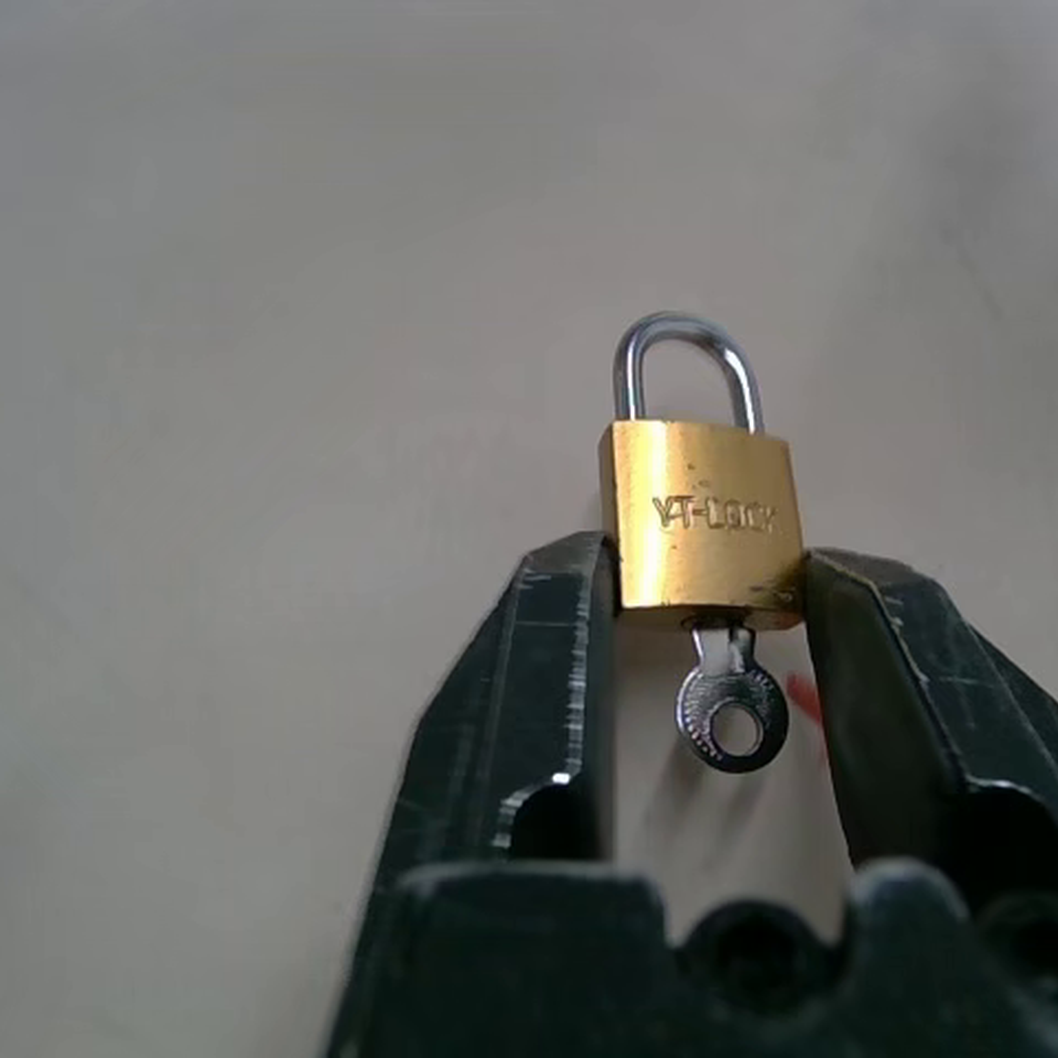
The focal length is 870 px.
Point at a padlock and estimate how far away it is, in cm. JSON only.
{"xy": [697, 494], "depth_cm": 10.7}
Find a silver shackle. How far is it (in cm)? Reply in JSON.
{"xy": [697, 331], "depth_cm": 12.7}
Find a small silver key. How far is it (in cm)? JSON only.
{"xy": [728, 677], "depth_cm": 10.3}
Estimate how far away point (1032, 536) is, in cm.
13.6
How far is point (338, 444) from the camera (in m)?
0.117
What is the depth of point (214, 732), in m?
0.098
